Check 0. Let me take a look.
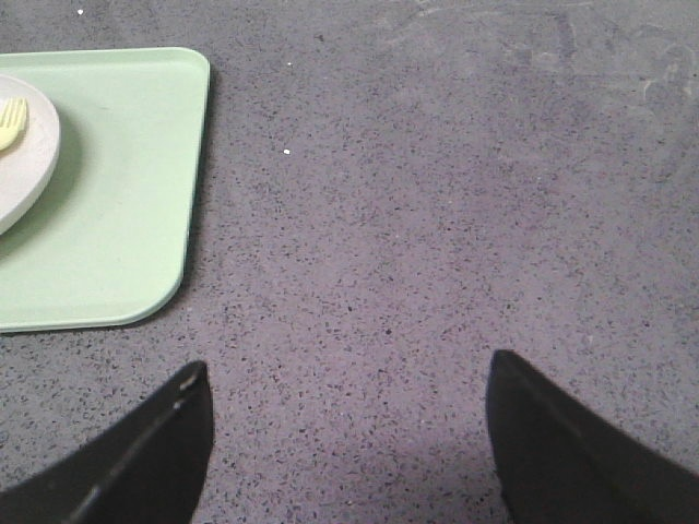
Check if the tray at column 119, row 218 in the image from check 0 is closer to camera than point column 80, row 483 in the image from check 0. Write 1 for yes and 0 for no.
0
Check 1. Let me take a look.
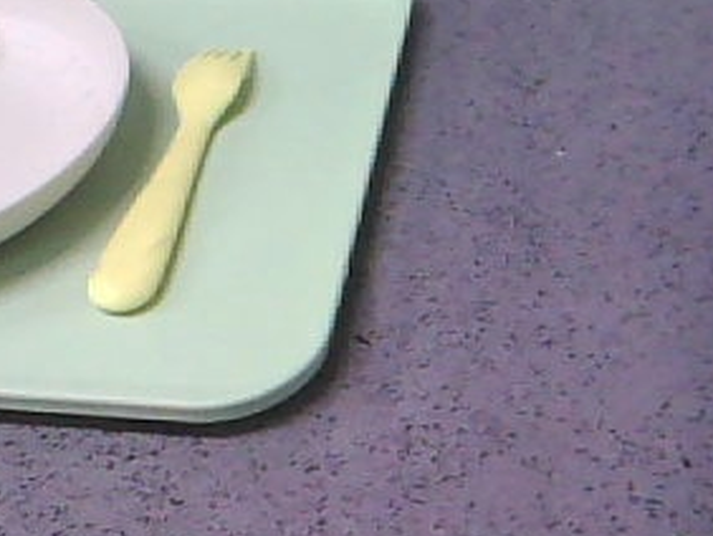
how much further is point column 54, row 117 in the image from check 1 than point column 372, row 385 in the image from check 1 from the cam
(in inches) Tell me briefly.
4.6 inches.
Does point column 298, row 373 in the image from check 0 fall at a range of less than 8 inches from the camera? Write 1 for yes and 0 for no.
0
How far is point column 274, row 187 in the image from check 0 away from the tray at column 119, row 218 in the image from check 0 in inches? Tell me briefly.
Roughly 4.1 inches.
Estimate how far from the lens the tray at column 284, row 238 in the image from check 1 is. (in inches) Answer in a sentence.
That's 16.0 inches.
